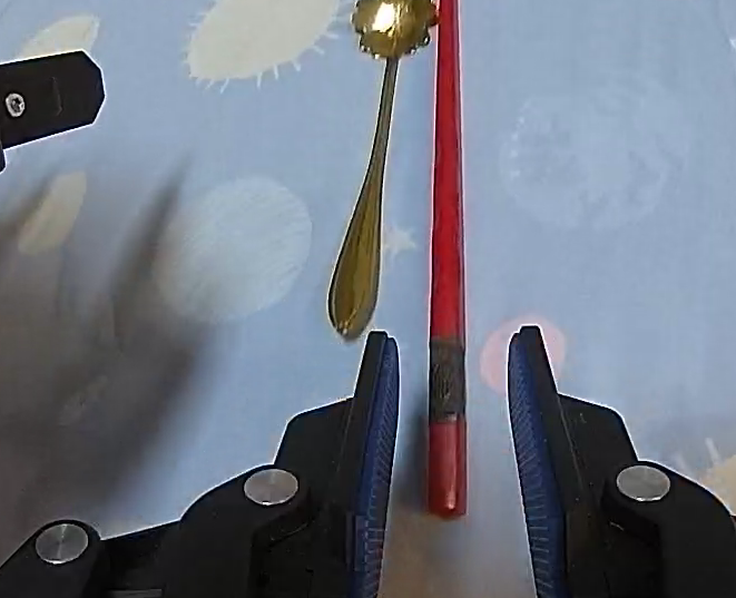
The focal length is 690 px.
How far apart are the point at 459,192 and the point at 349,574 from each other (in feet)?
0.396

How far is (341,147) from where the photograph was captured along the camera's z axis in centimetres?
19.7

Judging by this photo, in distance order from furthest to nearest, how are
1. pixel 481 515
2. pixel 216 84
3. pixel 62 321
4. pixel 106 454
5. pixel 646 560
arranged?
pixel 216 84, pixel 62 321, pixel 106 454, pixel 481 515, pixel 646 560

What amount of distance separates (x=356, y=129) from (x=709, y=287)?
4.28 inches

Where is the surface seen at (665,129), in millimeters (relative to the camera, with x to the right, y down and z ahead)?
(78, -43, 167)

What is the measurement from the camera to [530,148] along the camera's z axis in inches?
6.96

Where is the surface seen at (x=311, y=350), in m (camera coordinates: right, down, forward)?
(-0.014, 0.013, 0.170)

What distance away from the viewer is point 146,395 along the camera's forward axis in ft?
0.586

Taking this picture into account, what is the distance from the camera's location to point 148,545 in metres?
0.082

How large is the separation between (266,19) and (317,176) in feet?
0.265

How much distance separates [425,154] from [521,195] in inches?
1.21

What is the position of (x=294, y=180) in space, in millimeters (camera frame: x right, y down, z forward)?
(-21, -34, 197)

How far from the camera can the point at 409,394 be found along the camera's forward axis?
15.7cm

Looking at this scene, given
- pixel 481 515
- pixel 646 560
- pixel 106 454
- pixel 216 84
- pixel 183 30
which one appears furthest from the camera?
pixel 183 30

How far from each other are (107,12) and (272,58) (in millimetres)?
107

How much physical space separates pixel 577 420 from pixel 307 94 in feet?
0.493

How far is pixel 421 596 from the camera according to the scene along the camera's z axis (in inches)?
5.35

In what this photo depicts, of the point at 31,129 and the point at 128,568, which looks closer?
the point at 128,568

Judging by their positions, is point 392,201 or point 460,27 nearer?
point 392,201

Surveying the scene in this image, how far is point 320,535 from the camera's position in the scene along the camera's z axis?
7.9cm

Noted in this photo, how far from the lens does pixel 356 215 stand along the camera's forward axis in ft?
0.602

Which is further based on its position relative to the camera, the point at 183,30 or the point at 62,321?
the point at 183,30

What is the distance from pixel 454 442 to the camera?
0.479ft
